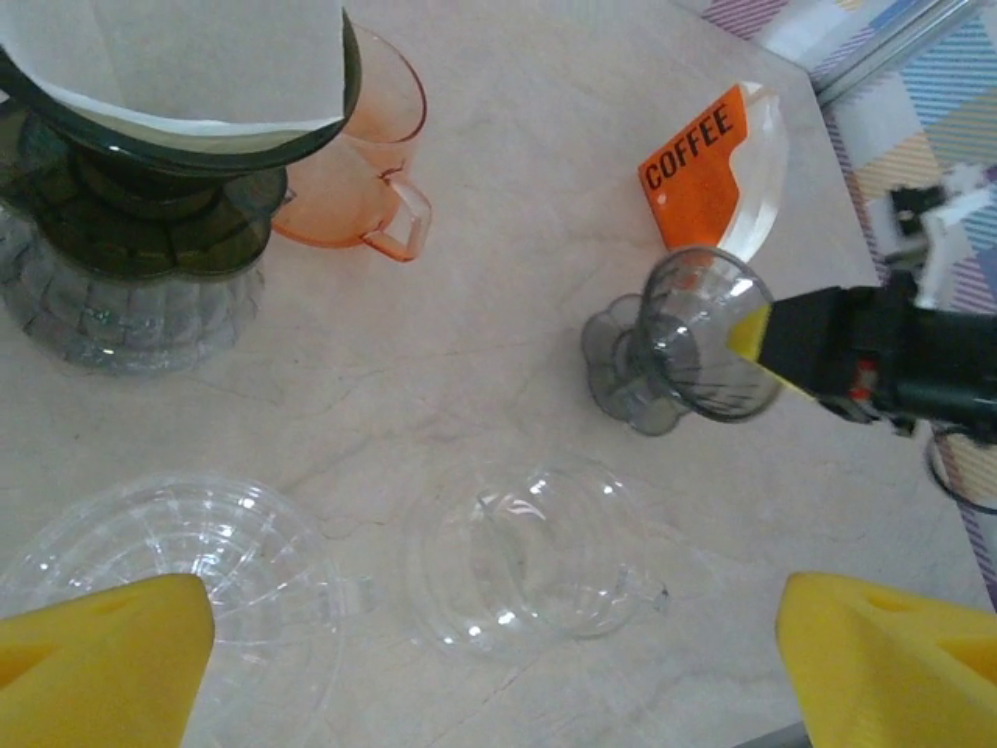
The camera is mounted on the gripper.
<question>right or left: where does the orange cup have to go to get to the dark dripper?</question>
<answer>Left.</answer>
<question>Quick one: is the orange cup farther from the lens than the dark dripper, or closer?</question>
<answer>Farther.</answer>
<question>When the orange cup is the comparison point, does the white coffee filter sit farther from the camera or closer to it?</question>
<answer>Closer.</answer>
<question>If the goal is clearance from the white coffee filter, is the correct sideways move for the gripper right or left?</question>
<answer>Right.</answer>
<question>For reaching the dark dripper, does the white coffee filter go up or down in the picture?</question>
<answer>Down.</answer>
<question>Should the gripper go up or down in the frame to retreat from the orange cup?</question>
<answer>Down.</answer>
